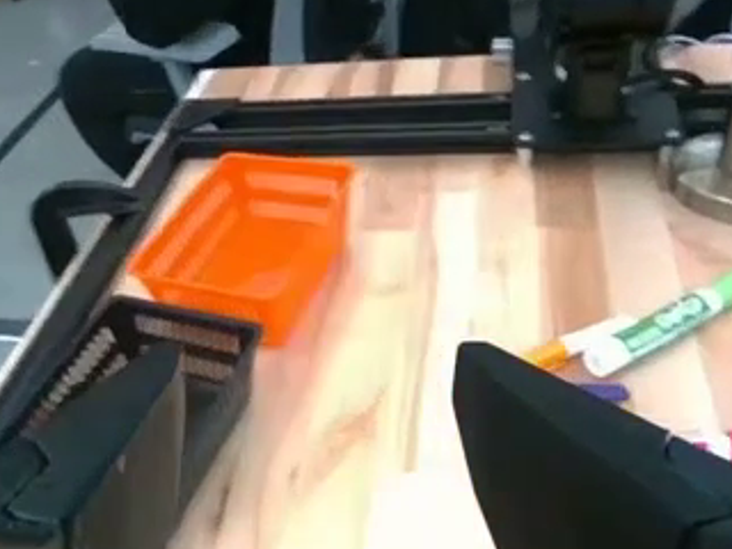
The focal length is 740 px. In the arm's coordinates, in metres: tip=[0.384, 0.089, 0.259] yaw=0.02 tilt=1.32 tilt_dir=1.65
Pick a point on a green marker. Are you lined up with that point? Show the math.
Green marker: pixel (623, 348)
Going straight down, the gripper lands: below the picture
Error right in the picture ≈ 0.146 m
Error up in the picture ≈ 0.236 m
Picture right, in the arm's axes = (cos(yaw), sin(yaw)) = (cos(0.02), sin(0.02)) = (1.000, 0.020)
Picture up, in the arm's axes = (-sin(yaw), cos(yaw)) = (-0.020, 1.000)
Move = error right × picture right + error up × picture up = 0.146 × (1.000, 0.020) + 0.236 × (-0.020, 1.000) = (0.141, 0.239) m
New position = tip + move = (0.384, 0.089) + (0.141, 0.239) = (0.525, 0.328) m
Distance to move = √(0.141² + 0.239²) = 0.277 m
Lined up (within 0.02 m)? 0.277 ≥ 0.02, so no
